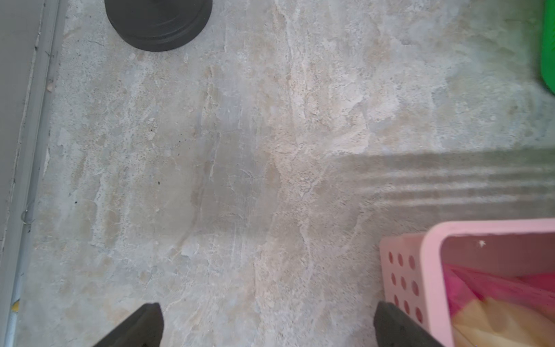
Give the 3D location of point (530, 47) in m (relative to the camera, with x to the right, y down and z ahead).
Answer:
(0.261, -0.122, 0.249)

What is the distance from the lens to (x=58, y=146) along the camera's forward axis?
0.709 feet

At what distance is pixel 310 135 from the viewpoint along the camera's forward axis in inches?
8.85

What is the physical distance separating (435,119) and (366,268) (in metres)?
0.151

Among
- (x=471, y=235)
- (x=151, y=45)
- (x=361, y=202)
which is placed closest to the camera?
(x=471, y=235)

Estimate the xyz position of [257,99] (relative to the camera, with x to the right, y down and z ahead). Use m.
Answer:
(-0.020, -0.069, 0.231)

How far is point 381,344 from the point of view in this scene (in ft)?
0.288

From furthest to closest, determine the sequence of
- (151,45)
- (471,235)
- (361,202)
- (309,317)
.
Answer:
(151,45) > (361,202) > (309,317) > (471,235)

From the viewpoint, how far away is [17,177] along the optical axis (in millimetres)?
210

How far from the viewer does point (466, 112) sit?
23.3 cm

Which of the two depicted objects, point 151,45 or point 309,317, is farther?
point 151,45

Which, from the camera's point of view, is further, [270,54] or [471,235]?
[270,54]

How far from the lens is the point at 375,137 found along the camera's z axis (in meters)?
0.226

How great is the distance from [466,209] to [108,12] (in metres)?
0.393

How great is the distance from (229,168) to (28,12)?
0.270m

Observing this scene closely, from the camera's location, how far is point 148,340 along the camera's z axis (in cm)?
8.2

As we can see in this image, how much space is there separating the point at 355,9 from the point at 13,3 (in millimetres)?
353

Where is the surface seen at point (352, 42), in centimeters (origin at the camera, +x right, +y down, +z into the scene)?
(7.8, -12.9, 24.7)

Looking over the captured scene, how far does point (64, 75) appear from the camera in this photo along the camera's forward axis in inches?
9.15

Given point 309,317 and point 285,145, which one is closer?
point 309,317

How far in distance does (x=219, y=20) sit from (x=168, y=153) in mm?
147

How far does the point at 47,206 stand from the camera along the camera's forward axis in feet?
0.668

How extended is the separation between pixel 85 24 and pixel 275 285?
32.1 cm
